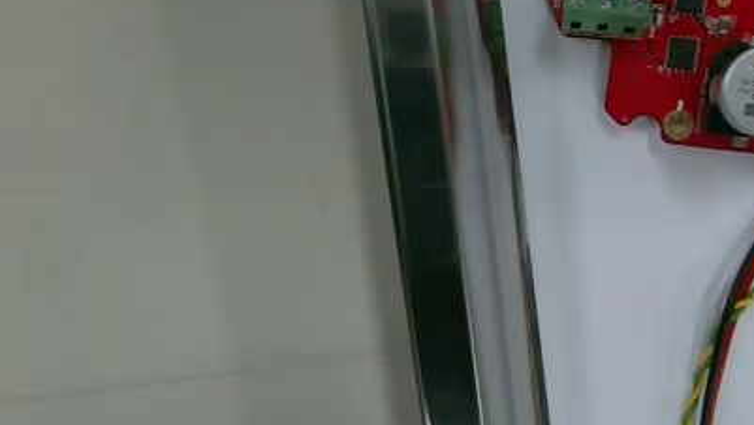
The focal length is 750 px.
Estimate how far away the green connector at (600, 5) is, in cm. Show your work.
True size ≈ 1.6 cm
Edge pixels: (565, 3), (651, 9)
Apparent size = √((651 - 565)² + (9 - 3)²) = 86 px
Depth = focal length · true size / apparent size = 750 · 1.6 / 86 = 14.0 cm
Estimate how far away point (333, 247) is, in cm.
16.3
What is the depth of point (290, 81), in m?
0.16
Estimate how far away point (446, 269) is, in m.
0.13
